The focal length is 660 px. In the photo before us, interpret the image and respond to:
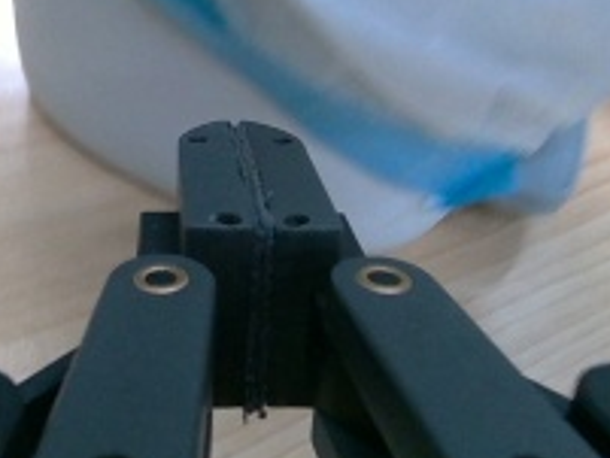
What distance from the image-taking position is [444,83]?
0.14 metres

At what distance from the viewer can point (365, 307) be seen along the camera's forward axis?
2.99 inches

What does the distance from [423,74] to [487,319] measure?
11.7 centimetres

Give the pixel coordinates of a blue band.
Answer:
(335,110)

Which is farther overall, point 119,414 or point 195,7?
point 195,7

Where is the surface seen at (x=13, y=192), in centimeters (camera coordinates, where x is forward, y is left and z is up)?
(21.6, 10.1, 1.2)

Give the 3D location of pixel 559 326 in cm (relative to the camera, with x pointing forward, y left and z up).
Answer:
(23.8, -8.3, -3.2)

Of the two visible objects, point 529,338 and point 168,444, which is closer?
point 168,444

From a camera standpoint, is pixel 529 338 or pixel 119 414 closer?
pixel 119 414

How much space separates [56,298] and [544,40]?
14.8 centimetres

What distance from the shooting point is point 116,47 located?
186 mm

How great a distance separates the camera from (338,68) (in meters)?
0.15

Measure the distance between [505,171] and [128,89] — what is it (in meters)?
0.11

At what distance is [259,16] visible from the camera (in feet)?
0.48

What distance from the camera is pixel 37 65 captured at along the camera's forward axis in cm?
21.4

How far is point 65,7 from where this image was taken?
0.605 feet

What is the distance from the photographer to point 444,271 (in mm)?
240

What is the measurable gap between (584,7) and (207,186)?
0.08 metres
